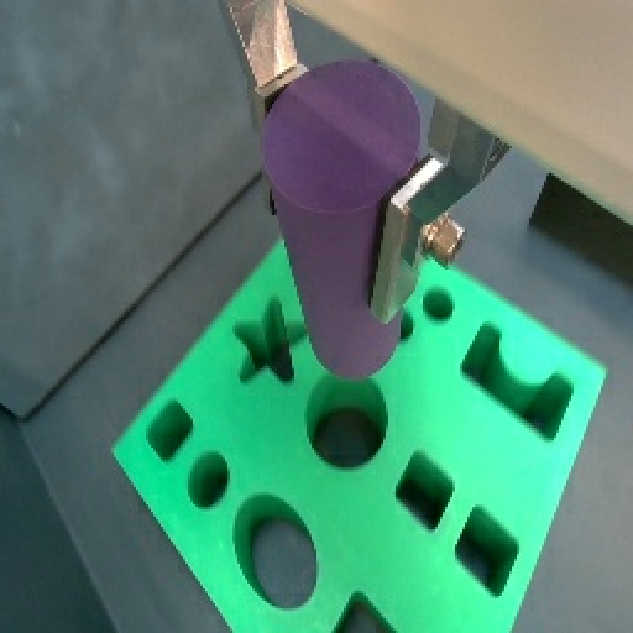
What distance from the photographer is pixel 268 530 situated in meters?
0.27

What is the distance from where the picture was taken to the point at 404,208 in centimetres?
10.4

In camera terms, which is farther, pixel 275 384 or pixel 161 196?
pixel 161 196

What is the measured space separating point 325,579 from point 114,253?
0.917 ft

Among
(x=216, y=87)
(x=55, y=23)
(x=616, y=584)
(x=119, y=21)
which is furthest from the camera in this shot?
(x=216, y=87)

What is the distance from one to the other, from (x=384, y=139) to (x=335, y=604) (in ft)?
0.58

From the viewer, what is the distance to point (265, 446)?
0.24 meters

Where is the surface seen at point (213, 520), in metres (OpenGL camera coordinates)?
(-0.057, -0.090, -0.229)

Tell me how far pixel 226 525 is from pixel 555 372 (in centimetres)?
21.8

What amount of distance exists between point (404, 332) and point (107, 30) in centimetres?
32.2

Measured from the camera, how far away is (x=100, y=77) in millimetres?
337

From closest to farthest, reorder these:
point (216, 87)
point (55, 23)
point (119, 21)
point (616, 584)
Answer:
1. point (616, 584)
2. point (55, 23)
3. point (119, 21)
4. point (216, 87)

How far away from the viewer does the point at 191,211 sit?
1.268ft

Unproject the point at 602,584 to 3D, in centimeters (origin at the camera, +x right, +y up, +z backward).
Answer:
(18.1, -12.3, -23.7)

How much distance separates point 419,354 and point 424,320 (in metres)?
0.02

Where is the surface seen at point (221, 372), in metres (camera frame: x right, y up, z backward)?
(-0.061, -0.028, -0.270)

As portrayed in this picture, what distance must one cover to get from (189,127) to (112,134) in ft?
0.23

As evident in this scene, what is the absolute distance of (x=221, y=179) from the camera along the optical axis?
40.0 cm

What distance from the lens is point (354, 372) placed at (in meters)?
0.18

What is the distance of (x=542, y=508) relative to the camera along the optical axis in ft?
0.70

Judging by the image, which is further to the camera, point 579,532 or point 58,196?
point 58,196

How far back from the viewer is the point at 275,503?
0.24 metres

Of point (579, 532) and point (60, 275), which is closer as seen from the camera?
point (579, 532)
